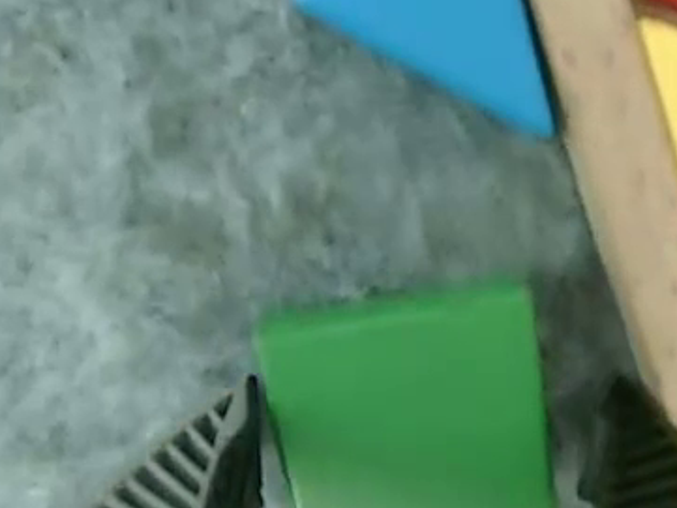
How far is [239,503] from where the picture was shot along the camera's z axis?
0.340 ft

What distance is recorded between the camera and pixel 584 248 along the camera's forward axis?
10.9 cm

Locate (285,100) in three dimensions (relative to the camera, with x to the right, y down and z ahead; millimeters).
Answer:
(-6, -18, 103)

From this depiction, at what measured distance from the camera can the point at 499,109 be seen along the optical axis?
0.098m

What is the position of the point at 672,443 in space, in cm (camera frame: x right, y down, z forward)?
(4.0, 2.3, 10.1)

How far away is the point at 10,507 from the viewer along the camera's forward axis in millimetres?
117

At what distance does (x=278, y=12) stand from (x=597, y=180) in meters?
0.042

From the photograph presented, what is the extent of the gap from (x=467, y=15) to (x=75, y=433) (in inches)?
2.87

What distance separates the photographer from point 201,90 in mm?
103

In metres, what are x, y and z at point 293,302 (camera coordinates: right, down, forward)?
(-0.006, 0.006, 0.109)

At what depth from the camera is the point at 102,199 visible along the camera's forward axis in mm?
105

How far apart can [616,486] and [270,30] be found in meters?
0.066

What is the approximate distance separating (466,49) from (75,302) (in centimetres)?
5.7

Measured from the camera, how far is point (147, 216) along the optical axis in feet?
0.348

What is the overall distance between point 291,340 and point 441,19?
1.58 inches

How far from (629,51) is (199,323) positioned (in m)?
0.061

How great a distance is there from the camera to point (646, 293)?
4.08 inches

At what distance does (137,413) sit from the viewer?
0.370ft
